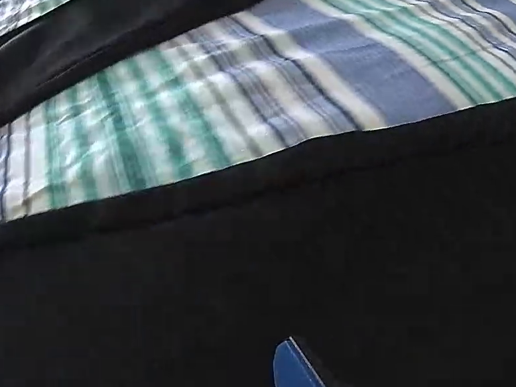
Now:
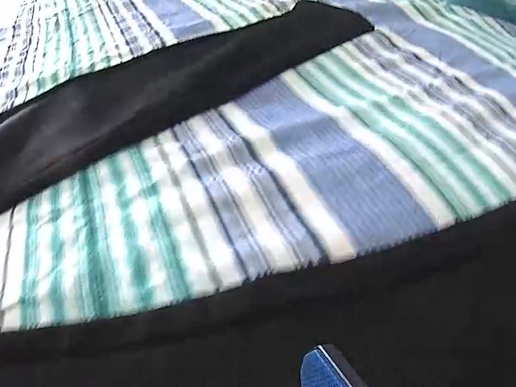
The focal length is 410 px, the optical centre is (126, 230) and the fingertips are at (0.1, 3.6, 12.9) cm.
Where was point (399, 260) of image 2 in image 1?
[424, 135]
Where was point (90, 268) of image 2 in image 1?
[121, 150]
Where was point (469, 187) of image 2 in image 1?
[483, 82]
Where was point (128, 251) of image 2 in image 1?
[160, 132]
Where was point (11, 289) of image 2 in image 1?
[36, 179]
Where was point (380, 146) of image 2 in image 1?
[395, 44]
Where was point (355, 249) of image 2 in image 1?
[385, 122]
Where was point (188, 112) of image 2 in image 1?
[201, 20]
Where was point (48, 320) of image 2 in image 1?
[80, 201]
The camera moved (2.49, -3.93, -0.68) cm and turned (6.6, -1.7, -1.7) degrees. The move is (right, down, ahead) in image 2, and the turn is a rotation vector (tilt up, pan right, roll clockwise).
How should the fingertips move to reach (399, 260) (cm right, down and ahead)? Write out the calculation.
Match in image 1: (424, 135)
Lens distortion: too large to triangulate
Depth by eye ≈ 16.7 cm
Right of the camera ≈ 13.3 cm
Down from the camera ≈ 1.4 cm
From the fingertips = (right, down, depth) − fingertips = (13.3, 1.4, 16.7) − (0.1, 3.6, 12.9) = (13.2, -2.2, 3.8) cm
Is that point where the fingertips would close? no
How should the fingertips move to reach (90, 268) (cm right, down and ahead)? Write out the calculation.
Match in image 1: (121, 150)
Lens distortion: small
With the camera's turn undone = (121, 150) rotated by (-6.6, 1.7, 1.7) degrees = (135, 198)
Parallax in y = 198 − 268 = -70 px
Pixels from centre = 198 − 230 = -32 px
Depth = (focal length × move down − pixels from centre × move ahead) / parallax = (410 × (-3.93) − (-32) × (-0.68)) / (-70) = (-1611.3 − 21.76) / (-70) = -1633.06 / (-70) = 23.3 cm
Right of the camera = (x − centre x) × depth / focal length = (90 − 126) × 23.3 / 410 = -2.0 cm
Down from the camera = (y − centre y) × depth / focal length = (268 − 230) × 23.3 / 410 = 2.2 cm
From the fingertips = (right, down, depth) − fingertips = (-2.0, 2.2, 23.3) − (0.1, 3.6, 12.9) = (-2.1, -1.4, 10.4) cm
Is that point where the fingertips would close? no
